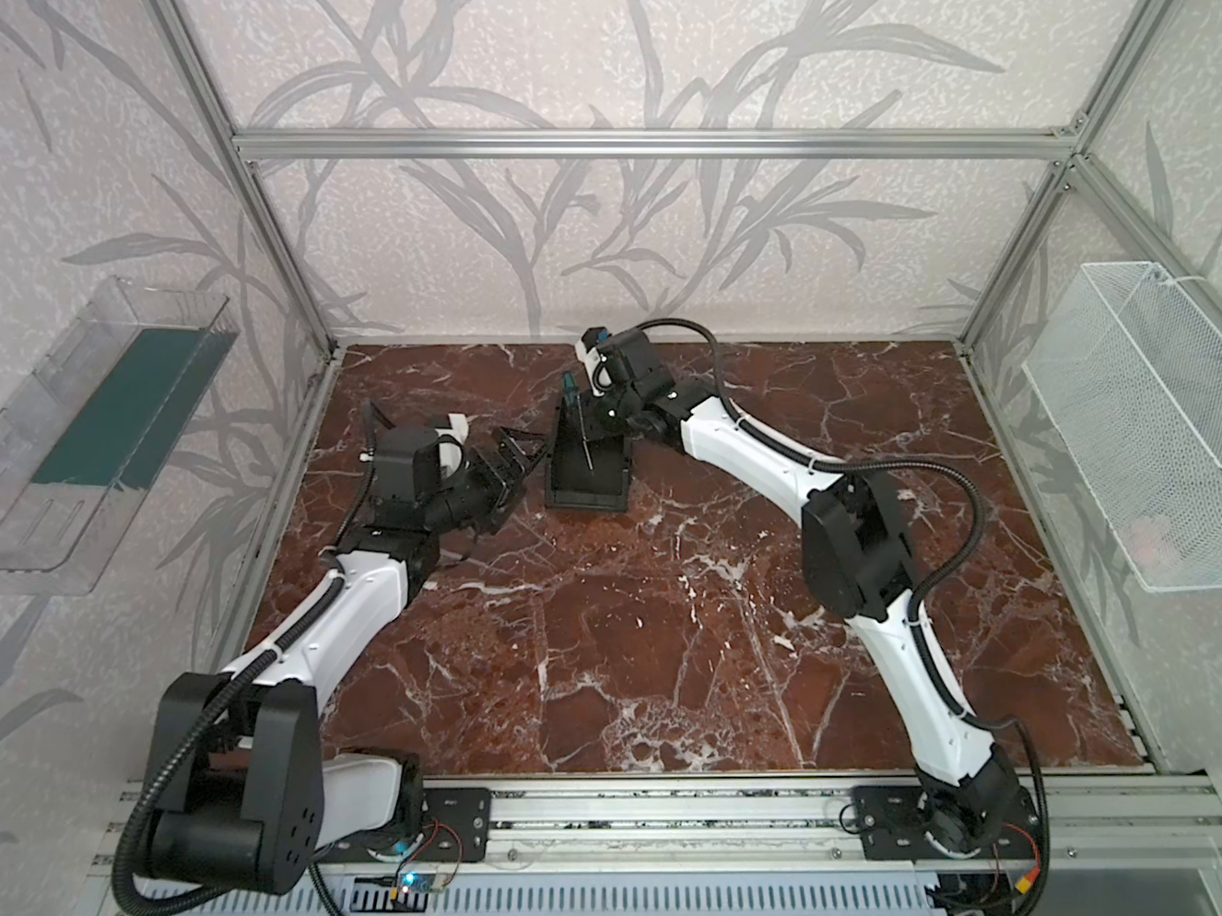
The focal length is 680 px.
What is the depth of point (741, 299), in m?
1.22
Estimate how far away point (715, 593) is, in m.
0.93
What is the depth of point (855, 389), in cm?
117.2
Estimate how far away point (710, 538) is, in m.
0.98
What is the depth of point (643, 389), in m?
0.80
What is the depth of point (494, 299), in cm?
121.0
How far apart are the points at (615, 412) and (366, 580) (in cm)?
38.1
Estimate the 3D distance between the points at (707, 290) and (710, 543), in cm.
46.1
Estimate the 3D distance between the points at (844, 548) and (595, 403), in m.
0.40
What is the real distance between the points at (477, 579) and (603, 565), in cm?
17.6
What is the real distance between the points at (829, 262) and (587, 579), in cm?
66.7
